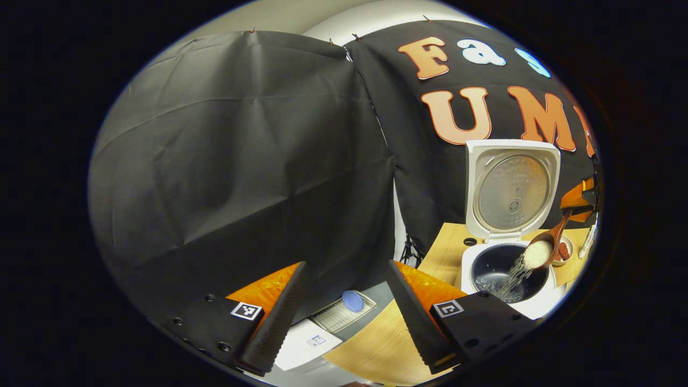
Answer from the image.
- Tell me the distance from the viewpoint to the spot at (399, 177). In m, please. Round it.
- It's 0.99 m away.
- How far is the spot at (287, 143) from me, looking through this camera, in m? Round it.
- 0.53 m or so.
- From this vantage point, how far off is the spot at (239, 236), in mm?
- Roughly 430 mm from the viewpoint.
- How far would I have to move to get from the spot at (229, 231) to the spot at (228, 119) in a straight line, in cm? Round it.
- That's roughly 39 cm.
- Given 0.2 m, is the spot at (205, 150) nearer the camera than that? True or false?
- false
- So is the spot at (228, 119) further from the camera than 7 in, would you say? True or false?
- true
